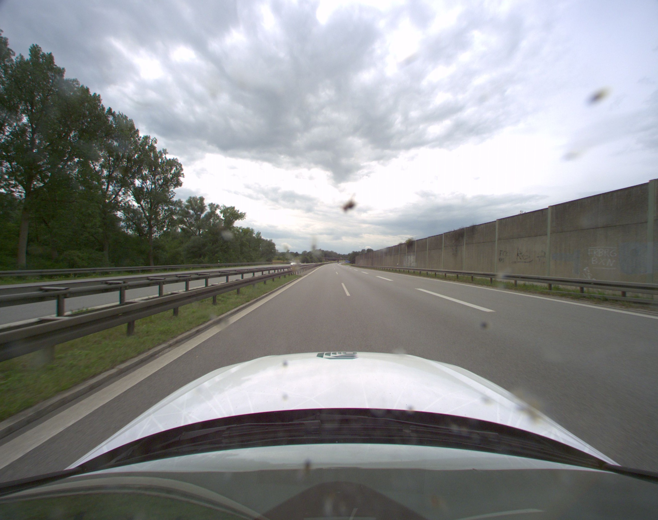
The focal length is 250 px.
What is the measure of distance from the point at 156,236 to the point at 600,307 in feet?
239

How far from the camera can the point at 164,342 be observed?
4.46 meters

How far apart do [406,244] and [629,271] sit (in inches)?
1026

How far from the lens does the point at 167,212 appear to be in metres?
53.2

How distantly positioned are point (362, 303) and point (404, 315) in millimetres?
2274

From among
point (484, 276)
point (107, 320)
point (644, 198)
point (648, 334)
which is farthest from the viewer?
point (484, 276)

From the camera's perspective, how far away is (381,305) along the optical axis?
8435mm

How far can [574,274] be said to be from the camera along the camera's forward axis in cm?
1134

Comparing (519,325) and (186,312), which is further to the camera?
(186,312)

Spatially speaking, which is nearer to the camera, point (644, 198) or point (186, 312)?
point (186, 312)

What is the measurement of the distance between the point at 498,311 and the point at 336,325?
4978 millimetres

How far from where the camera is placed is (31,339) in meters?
2.79

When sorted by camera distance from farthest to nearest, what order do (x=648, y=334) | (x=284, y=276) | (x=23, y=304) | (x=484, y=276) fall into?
(x=284, y=276)
(x=484, y=276)
(x=648, y=334)
(x=23, y=304)

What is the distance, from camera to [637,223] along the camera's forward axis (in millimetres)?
9043

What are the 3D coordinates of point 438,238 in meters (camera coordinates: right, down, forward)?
(11.00, -2.09, 25.85)

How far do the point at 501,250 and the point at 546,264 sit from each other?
11.5 feet

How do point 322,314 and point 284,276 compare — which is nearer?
point 322,314

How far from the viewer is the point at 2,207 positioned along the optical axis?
29182mm

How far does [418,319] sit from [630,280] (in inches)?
368

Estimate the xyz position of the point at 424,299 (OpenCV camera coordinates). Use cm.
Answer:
(361, 161, 983)

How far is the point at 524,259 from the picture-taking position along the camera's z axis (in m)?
14.3

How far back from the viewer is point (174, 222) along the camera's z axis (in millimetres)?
57119

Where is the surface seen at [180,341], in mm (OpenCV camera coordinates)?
(-2927, 1573, 4709)
